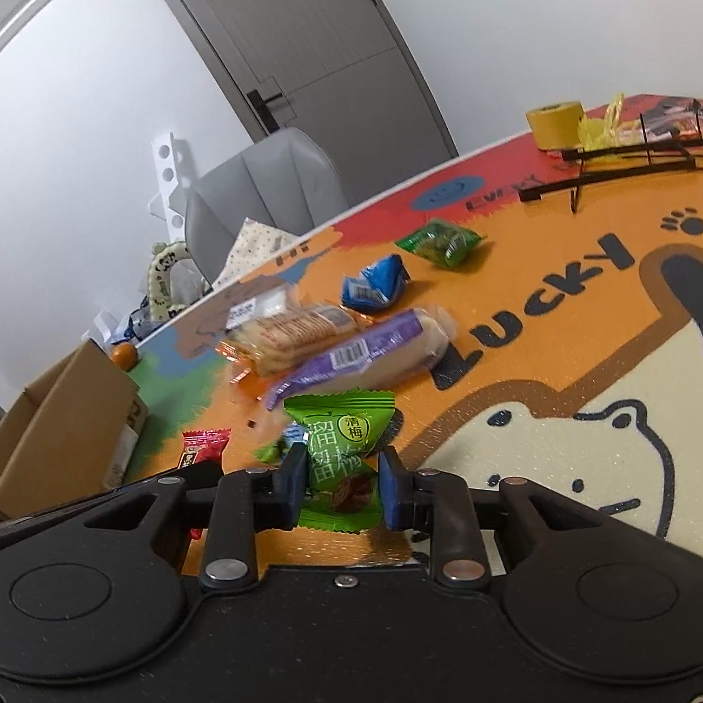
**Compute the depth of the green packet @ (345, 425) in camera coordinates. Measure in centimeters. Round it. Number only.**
14

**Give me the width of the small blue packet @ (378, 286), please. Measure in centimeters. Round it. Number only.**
3

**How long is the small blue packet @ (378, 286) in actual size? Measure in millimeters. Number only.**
55

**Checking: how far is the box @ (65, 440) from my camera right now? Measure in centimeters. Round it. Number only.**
26

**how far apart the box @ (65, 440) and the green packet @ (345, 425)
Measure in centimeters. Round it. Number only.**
25

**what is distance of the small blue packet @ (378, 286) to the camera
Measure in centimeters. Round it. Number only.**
29

